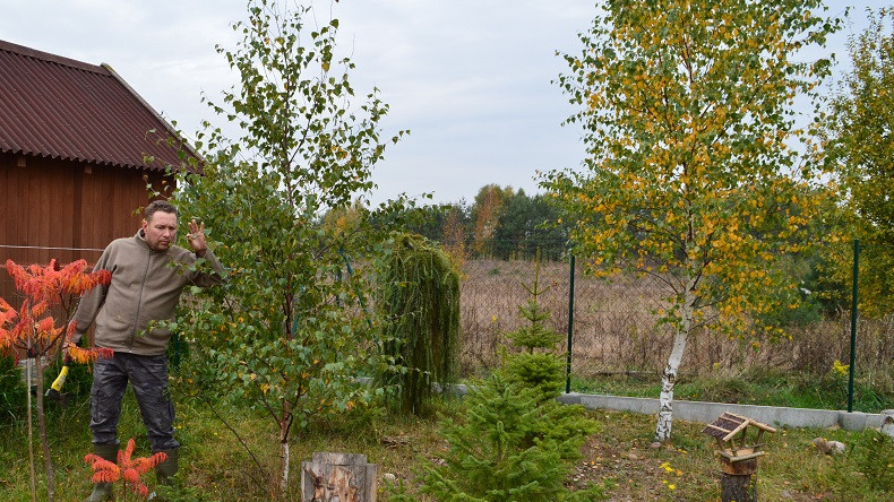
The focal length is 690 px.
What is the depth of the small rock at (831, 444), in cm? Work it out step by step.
Endpoints: (812, 442), (845, 449)
True size ~ 33.9 cm
Apparent size = sqrt((845 - 812)**2 + (449 - 442)**2) = 34 px
Depth = focal length * true size / apparent size = 690 * 33.9 / 34 = 688.0 cm
